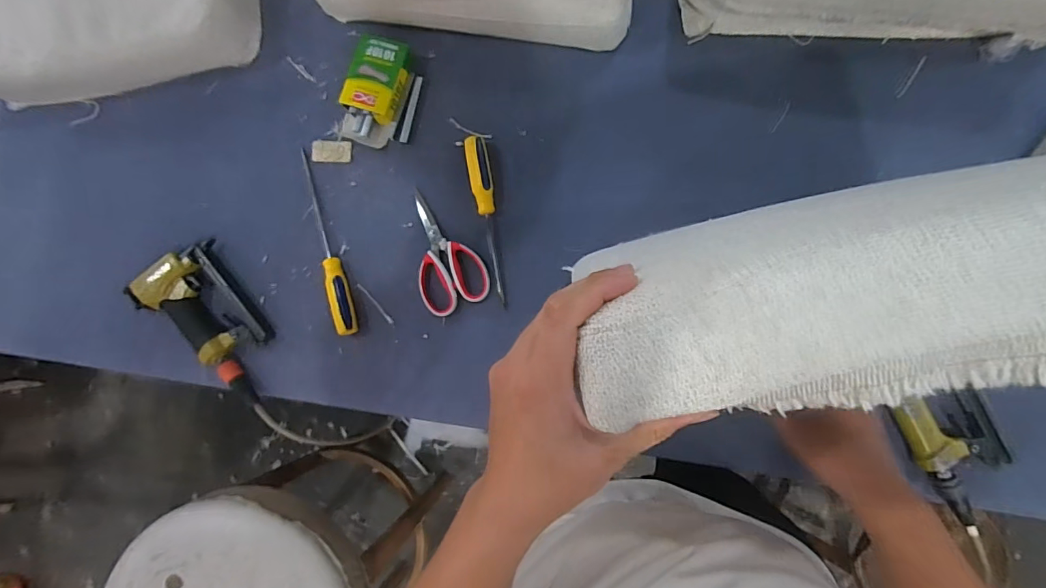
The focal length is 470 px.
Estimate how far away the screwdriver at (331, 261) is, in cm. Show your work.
Edges: (305, 149), (348, 335)
True size parallel to the image plane ~ 28.2 cm
Size in the image = sqrt((348 - 305)**2 + (335 - 149)**2) = 191 px
Distance = focal length * true size / size in the image = 470 * 28.2 / 191 = 69.4 cm
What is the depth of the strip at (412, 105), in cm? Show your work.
Edges: (419, 75), (402, 143)
True size parallel to the image plane ~ 10.4 cm
Size in the image = sqrt((419 - 402)**2 + (143 - 75)**2) = 70 px
Distance = focal length * true size / size in the image = 470 * 10.4 / 70 = 69.8 cm
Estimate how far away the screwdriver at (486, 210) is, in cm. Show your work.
Edges: (474, 134), (504, 307)
True size parallel to the image plane ~ 24.9 cm
Size in the image = sqrt((504 - 474)**2 + (307 - 134)**2) = 176 px
Distance = focal length * true size / size in the image = 470 * 24.9 / 176 = 66.5 cm
